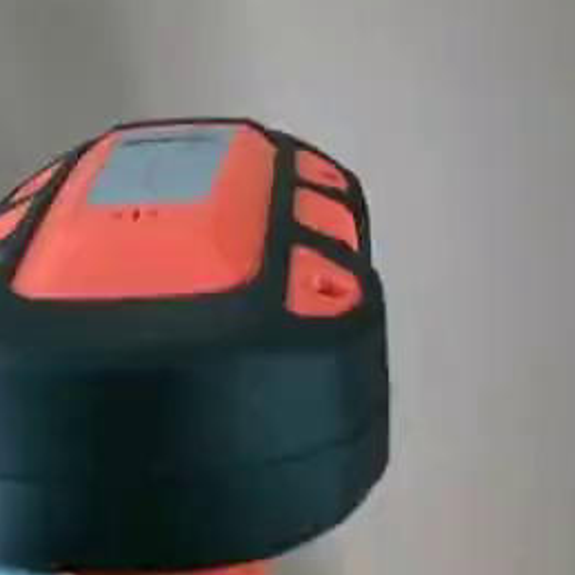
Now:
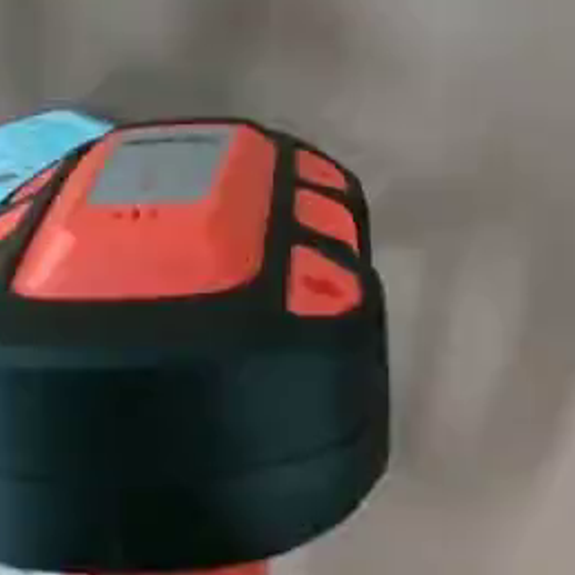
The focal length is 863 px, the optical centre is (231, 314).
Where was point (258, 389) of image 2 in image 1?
moved
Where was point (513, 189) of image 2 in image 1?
hidden
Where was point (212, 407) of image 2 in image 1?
moved
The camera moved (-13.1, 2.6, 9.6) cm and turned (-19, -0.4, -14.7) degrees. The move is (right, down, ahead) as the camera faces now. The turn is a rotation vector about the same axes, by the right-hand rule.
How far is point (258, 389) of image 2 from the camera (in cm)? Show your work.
Match in image 1: it moved, so can't triangulate
Depth by eye ~ 10.1 cm
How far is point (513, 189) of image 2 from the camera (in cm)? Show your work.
Match in image 1: hidden, so can't triangulate
Depth by eye ~ 42.5 cm
